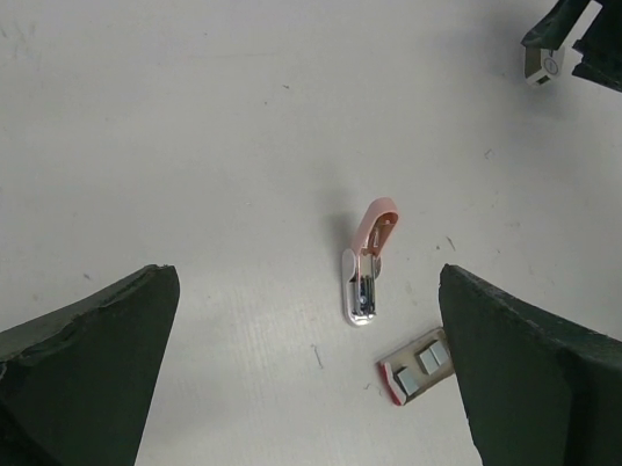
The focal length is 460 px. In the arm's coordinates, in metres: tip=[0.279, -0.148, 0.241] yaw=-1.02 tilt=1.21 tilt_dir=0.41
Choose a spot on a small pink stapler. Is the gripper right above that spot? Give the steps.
Small pink stapler: pixel (362, 259)
Spot straight below the gripper: (207, 322)
Error right in the image ≈ 0.122 m
Error up in the image ≈ 0.055 m
Image right, in the arm's axes = (cos(yaw), sin(yaw)) = (cos(-1.02), sin(-1.02)) = (0.523, -0.852)
Image up, in the arm's axes = (-sin(yaw), cos(yaw)) = (0.852, 0.523)
Move = error right × image right + error up × image up = 0.122 × (0.523, -0.852) + 0.055 × (0.852, 0.523) = (0.111, -0.075) m
Goal = tip + move = (0.279, -0.148) + (0.111, -0.075) = (0.390, -0.223) m
Distance to move = √(0.111² + (-0.075)²) = 0.134 m
Lined up (within 0.02 m)? 0.134 ≥ 0.02, so no
